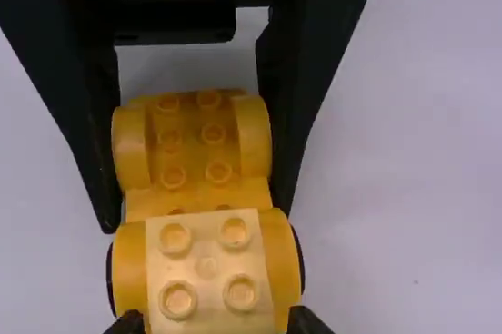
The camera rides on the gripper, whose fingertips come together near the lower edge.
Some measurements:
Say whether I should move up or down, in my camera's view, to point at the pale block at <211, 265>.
up
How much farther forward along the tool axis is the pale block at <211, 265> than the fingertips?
0.4 inches
